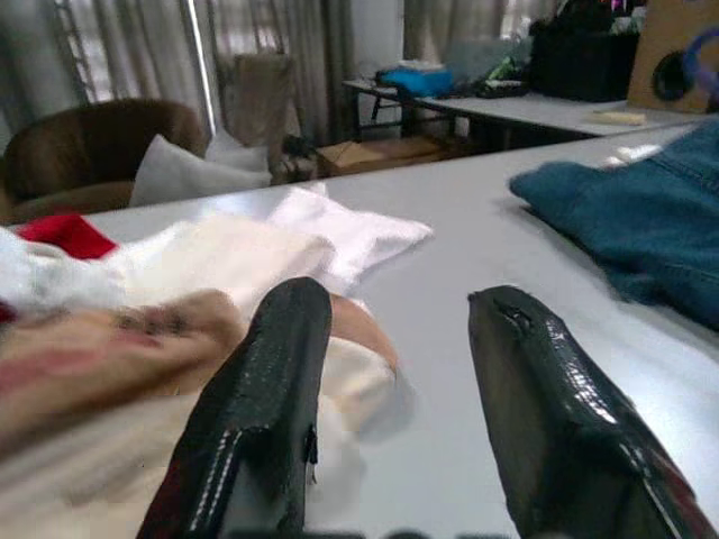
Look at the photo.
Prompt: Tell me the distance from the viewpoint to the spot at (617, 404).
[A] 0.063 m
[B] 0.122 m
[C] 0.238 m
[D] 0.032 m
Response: A

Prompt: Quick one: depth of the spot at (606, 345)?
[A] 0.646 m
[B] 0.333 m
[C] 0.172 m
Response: B

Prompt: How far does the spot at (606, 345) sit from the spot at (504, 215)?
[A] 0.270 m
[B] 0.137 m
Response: A

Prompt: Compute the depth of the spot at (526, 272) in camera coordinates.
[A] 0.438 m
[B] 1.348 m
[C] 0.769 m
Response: A

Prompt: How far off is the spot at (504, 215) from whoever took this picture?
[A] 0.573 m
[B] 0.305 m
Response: A

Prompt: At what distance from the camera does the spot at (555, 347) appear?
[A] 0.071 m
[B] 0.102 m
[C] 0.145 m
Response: A

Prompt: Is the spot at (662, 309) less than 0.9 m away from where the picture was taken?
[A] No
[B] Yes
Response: B

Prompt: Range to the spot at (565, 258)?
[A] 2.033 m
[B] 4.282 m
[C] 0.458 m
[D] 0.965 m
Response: C

